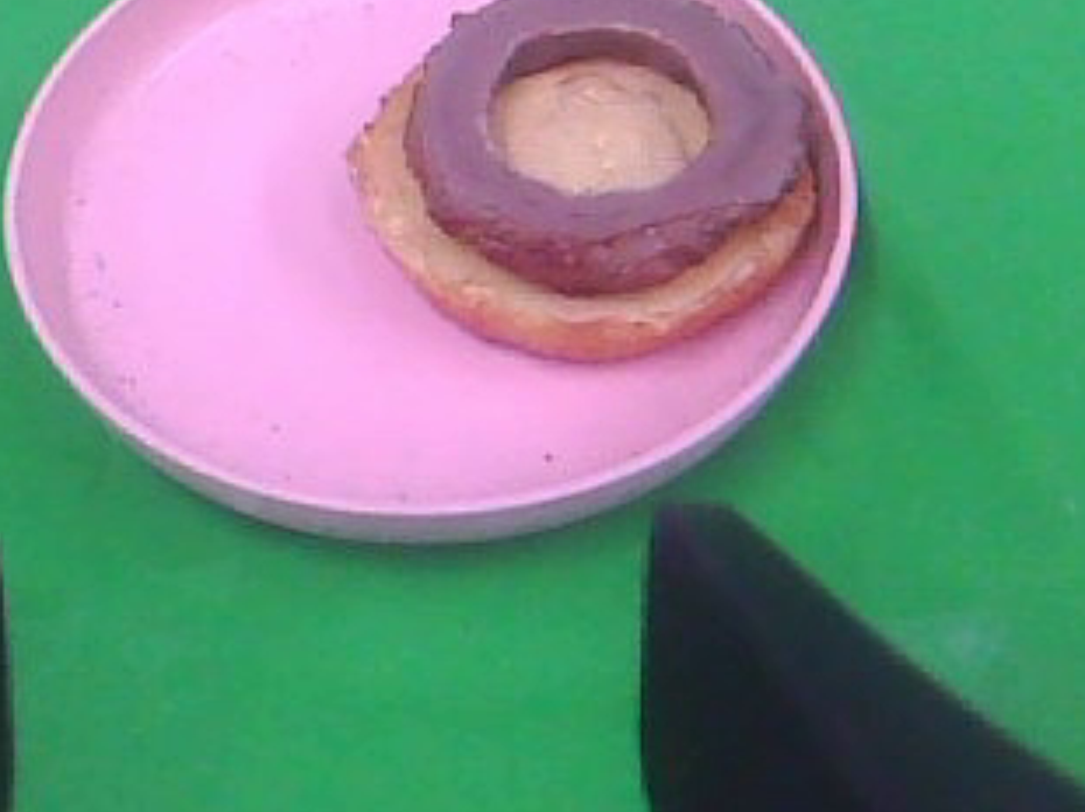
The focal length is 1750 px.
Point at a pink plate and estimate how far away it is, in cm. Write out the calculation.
Position in the image: (187, 253)
Edge pixels: (8, 215), (855, 215)
Apparent size = 855 - 8 = 847 px
Real size ~ 21.1 cm
Depth = focal length * real size / apparent size = 1750 * 21.1 / 847 = 43.6 cm
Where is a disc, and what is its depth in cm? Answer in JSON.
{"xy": [495, 141], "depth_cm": 43.7}
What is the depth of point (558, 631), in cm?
39.6
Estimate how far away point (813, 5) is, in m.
0.513
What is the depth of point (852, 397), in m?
0.429
